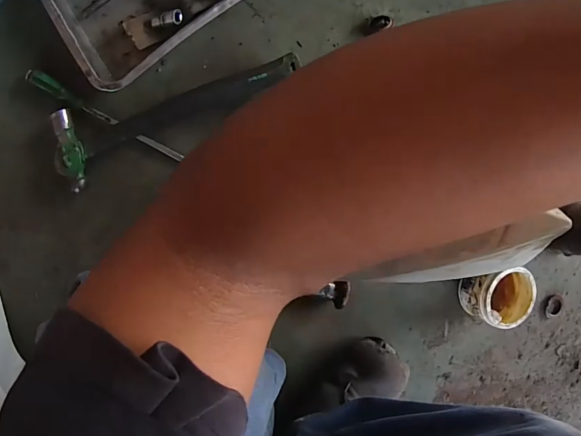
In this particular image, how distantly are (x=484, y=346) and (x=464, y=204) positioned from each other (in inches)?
27.50

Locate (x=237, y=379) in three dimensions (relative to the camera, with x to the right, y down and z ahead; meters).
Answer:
(-0.019, 0.048, 0.125)

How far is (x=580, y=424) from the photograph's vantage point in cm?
78.9

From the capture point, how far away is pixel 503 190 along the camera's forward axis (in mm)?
92

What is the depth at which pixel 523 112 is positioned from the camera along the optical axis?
80 mm

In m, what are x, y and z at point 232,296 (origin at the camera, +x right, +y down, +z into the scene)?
(-0.018, 0.022, 0.125)

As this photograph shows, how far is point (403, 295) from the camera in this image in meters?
0.640

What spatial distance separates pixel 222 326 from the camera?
12.1cm

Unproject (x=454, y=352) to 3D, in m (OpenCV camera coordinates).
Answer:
(0.276, 0.234, 0.674)

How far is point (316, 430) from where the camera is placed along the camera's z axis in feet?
1.720

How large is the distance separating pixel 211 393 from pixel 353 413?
1.550 feet

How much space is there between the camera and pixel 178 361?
0.351 ft

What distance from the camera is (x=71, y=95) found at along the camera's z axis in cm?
52.6

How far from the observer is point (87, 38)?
1.707 feet
